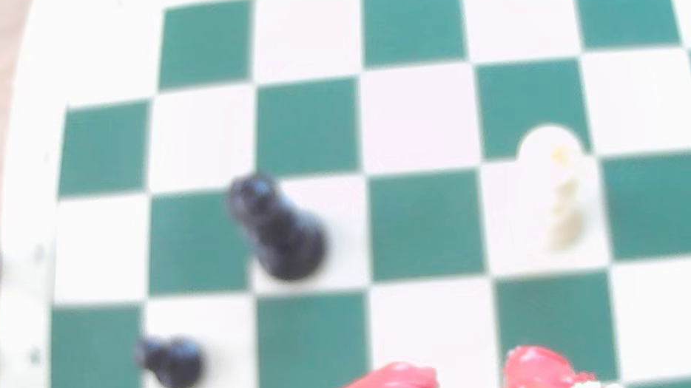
Relative to the camera, the spot at pixel column 317, row 19 sits at a depth of 12.5 inches.
Of the spot at pixel column 68, row 137 and the spot at pixel column 674, row 287, the shallower in depth is the spot at pixel column 674, row 287.
The distance from the camera to the spot at pixel column 453, row 130 is 11.7 inches.
